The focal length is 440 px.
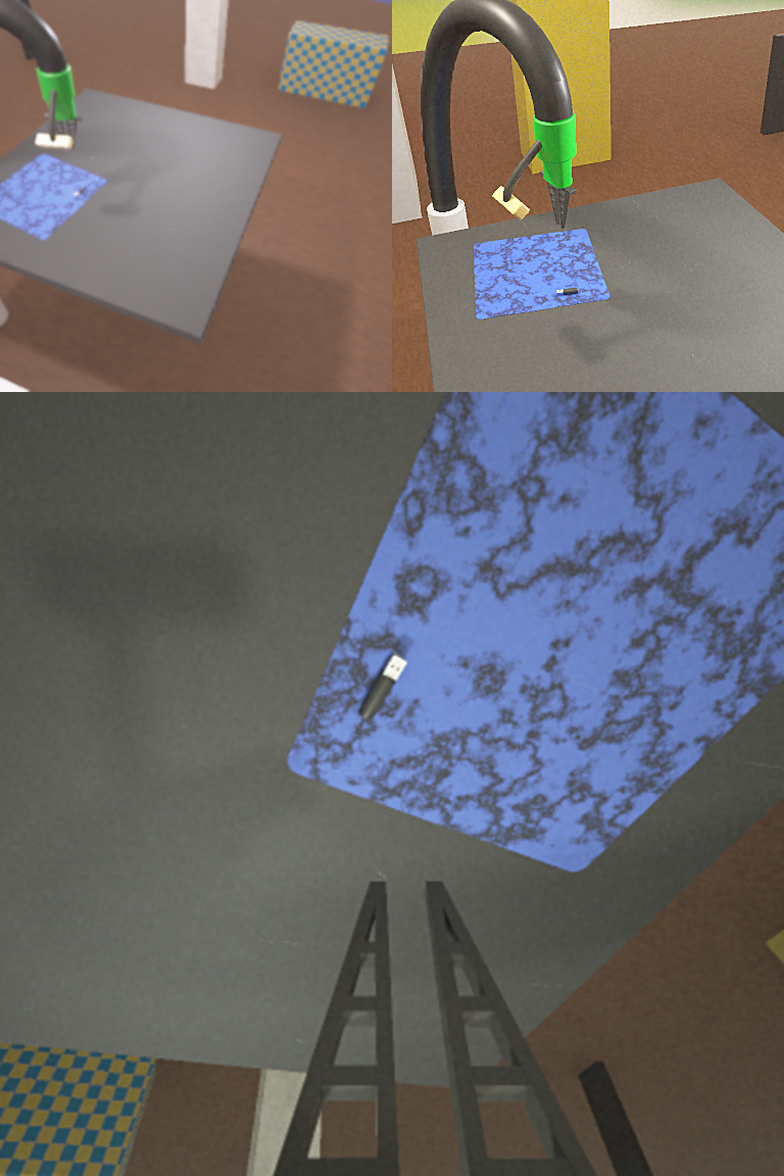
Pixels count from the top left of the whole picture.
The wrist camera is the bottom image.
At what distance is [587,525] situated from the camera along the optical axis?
225 mm

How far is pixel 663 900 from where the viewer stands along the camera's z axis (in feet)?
1.311

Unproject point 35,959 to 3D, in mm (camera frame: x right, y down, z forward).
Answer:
(-325, 159, 379)

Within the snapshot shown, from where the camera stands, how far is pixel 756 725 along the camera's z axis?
304 millimetres

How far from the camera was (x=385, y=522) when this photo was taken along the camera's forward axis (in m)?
0.216

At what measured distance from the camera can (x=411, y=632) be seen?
0.246m

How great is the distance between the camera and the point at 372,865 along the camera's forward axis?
34.6cm

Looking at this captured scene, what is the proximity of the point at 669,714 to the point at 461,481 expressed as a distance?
190mm

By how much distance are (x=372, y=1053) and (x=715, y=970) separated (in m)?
1.756

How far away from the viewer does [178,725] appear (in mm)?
265

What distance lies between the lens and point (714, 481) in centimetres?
22.1

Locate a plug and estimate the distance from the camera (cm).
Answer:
(382,687), 25.0 cm

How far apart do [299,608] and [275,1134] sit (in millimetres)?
1936

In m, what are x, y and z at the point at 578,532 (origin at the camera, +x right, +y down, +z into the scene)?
(0.090, -0.124, 0.227)
